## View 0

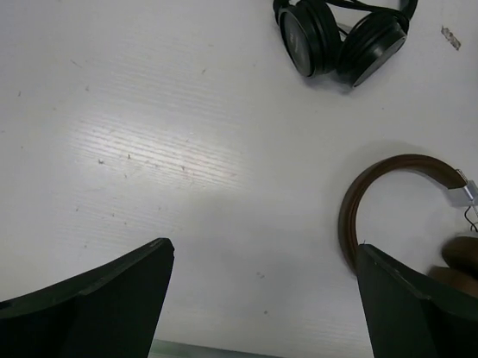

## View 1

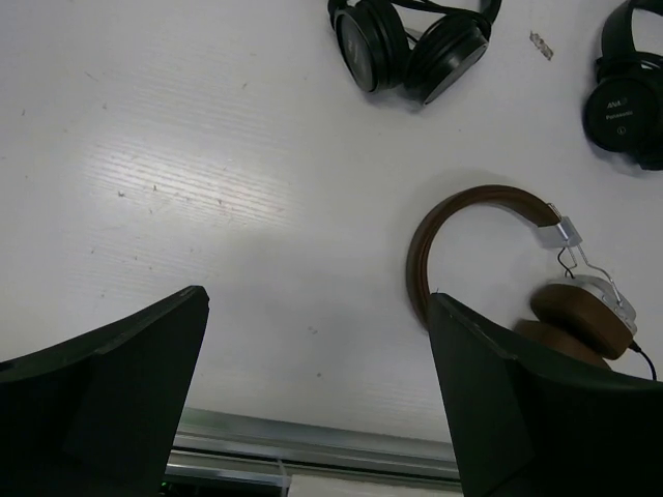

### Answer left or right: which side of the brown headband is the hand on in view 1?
left

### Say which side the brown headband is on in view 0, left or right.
right

